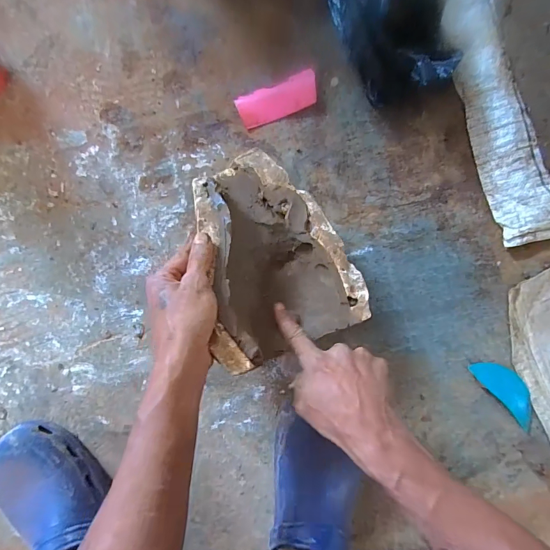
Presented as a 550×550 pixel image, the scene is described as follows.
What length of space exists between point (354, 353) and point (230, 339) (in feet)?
0.447

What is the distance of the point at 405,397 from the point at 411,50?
0.443 m

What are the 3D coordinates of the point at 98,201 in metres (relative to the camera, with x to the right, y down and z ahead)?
(-0.234, -0.097, 0.479)

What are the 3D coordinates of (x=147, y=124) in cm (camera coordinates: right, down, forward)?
(-16.7, -19.7, 47.3)

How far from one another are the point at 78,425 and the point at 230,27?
1.845 feet

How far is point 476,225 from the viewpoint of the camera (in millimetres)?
496

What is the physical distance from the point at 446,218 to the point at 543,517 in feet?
1.418

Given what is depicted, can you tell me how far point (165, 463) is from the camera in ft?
0.964

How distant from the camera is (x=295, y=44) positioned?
47.5cm

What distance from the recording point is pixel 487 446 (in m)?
0.506

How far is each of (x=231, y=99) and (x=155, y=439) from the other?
1.337 feet

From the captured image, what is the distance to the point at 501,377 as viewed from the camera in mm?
493

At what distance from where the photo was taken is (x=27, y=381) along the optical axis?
19.02 inches

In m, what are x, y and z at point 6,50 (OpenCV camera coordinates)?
(-0.338, -0.283, 0.454)

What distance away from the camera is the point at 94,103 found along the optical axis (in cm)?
46.9

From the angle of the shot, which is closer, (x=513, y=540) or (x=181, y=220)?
(x=513, y=540)

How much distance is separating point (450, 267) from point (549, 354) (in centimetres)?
18.0

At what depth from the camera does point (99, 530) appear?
0.896 ft

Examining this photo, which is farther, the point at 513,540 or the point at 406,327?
the point at 406,327

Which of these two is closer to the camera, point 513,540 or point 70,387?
point 513,540

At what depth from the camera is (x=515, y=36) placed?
0.457 metres
